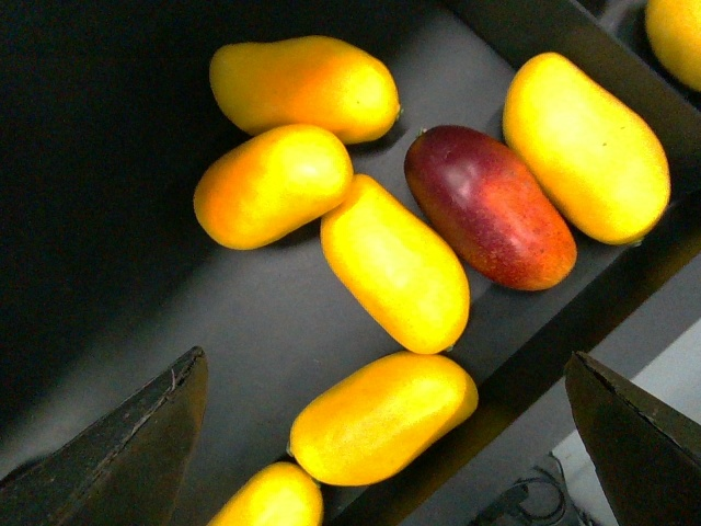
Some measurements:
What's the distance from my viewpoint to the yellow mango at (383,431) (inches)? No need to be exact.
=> 10 in
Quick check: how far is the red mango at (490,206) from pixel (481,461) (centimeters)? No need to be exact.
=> 13 cm
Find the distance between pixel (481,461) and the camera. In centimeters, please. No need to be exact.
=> 21 cm
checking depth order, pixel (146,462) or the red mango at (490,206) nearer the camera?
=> Pixel (146,462)
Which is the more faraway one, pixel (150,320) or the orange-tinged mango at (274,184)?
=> Pixel (150,320)
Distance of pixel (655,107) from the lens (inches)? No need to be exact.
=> 9 in
